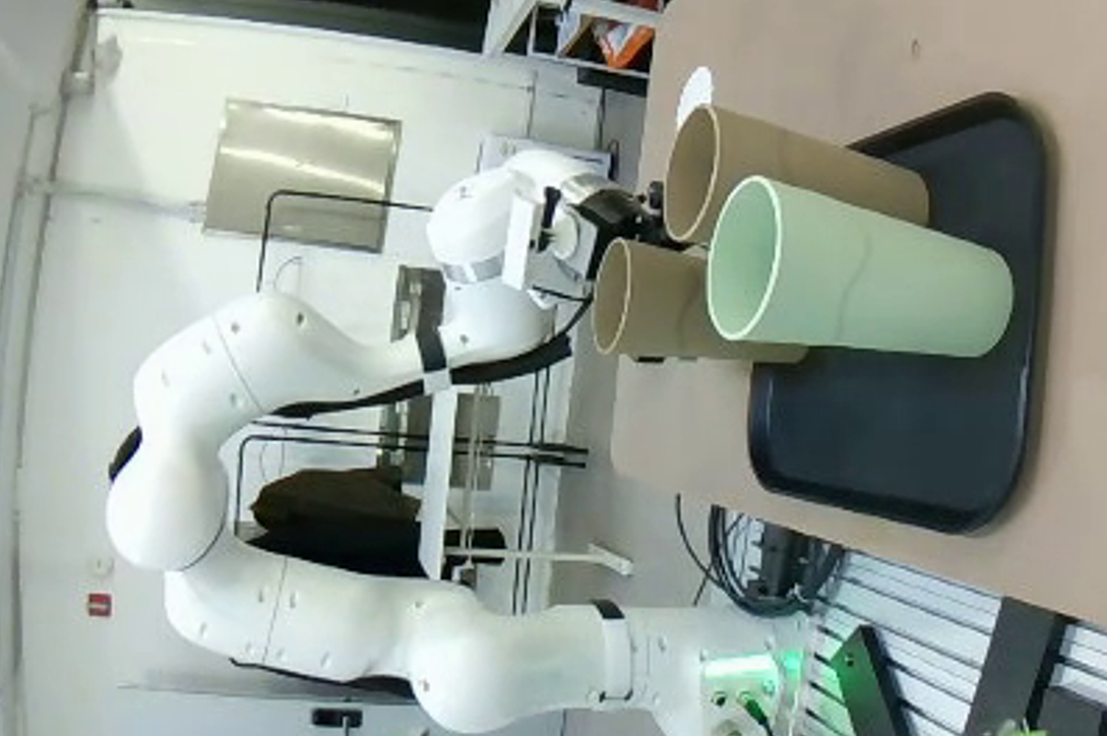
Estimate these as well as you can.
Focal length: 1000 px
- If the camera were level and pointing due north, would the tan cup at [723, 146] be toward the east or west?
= east
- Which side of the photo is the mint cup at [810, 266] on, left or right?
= right
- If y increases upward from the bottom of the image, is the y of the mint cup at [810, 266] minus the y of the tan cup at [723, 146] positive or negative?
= negative
